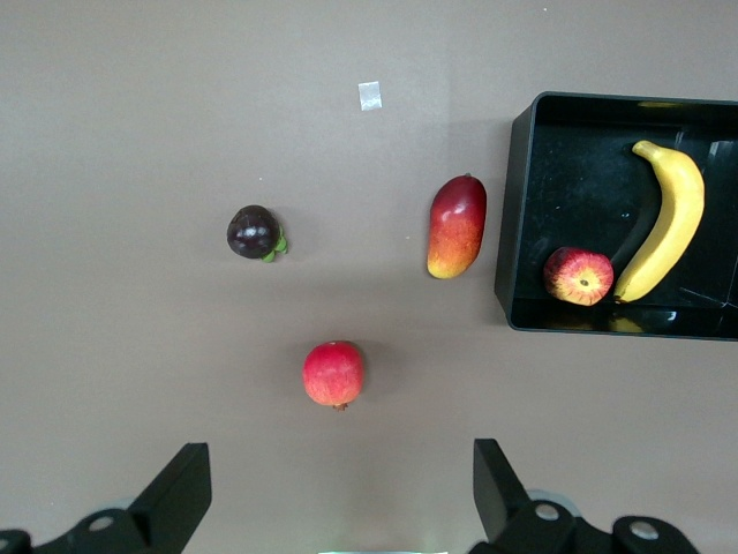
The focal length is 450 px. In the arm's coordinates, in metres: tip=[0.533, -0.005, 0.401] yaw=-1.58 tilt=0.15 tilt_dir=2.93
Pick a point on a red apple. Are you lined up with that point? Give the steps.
Red apple: at (578, 274)
Where the gripper would land: (374, 254)
Gap right in the image ≈ 0.231 m
Gap up in the image ≈ -0.016 m
Image right, in the arm's axes = (cos(yaw), sin(yaw)) = (cos(-1.58), sin(-1.58)) = (-0.009, -1.000)
Image up, in the arm's axes = (-sin(yaw), cos(yaw)) = (1.000, -0.009)
Move = gap right × image right + gap up × image up = 0.231 × (-0.009, -1.000) + (-0.016) × (1.000, -0.009) = (-0.018, -0.231) m
Goal = tip + move = (0.533, -0.005) + (-0.018, -0.231) = (0.515, -0.236) m
Distance to move = √((-0.018)² + (-0.231)²) = 0.232 m
Lined up (within 0.02 m)? 0.232 ≥ 0.02, so no
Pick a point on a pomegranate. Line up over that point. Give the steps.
Pomegranate: at (334, 364)
Where the gripper would land: (374, 254)
Gap right in the image ≈ -0.048 m
Gap up in the image ≈ -0.122 m
Image right, in the arm's axes = (cos(yaw), sin(yaw)) = (cos(-1.58), sin(-1.58)) = (-0.009, -1.000)
Image up, in the arm's axes = (-sin(yaw), cos(yaw)) = (1.000, -0.009)
Move = gap right × image right + gap up × image up = -0.048 × (-0.009, -1.000) + (-0.122) × (1.000, -0.009) = (-0.122, 0.049) m
Goal = tip + move = (0.533, -0.005) + (-0.122, 0.049) = (0.411, 0.044) m
Distance to move = √((-0.122)² + 0.049²) = 0.131 m
Lined up already (within 0.02 m)? 0.131 ≥ 0.02, so no
